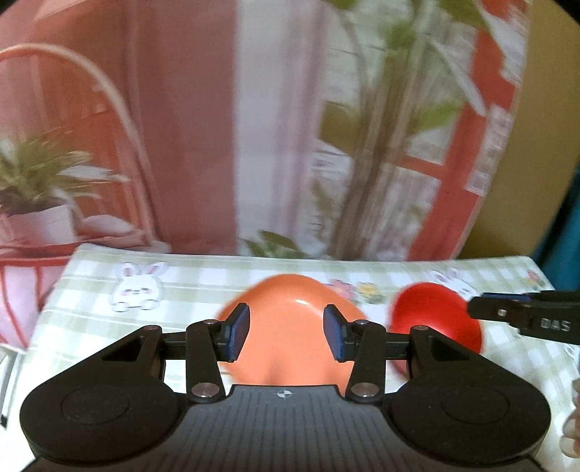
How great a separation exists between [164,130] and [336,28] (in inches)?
8.14

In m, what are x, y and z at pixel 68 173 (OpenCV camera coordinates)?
(-0.276, -0.088, 0.260)

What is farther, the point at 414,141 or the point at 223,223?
the point at 223,223

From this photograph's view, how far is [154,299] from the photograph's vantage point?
0.934ft

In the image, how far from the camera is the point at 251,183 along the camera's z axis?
323 mm

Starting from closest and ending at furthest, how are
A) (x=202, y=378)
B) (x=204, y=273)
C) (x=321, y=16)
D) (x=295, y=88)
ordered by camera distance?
(x=202, y=378)
(x=321, y=16)
(x=295, y=88)
(x=204, y=273)

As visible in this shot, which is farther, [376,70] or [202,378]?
[376,70]

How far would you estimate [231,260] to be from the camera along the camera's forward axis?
0.360 metres

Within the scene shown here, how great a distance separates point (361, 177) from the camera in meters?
0.325

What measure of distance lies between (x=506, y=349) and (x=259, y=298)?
12.87 inches

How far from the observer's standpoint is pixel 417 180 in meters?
0.326

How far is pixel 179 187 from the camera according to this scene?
0.315 metres

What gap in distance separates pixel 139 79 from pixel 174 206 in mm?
172

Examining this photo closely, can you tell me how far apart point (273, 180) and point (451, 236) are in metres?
0.302

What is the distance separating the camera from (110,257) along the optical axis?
13.07 inches

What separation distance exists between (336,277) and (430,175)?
0.186 m

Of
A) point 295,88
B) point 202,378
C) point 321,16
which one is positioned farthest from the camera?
point 295,88

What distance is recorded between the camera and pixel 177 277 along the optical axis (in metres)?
0.318

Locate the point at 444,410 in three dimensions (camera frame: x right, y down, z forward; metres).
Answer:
(0.036, 0.038, 0.045)

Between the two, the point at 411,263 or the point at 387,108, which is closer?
the point at 387,108

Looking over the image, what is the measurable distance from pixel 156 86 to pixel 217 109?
0.229 ft

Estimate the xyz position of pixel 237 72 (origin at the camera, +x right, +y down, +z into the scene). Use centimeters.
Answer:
(-4.5, -16.4, 22.5)

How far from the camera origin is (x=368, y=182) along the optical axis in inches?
12.93
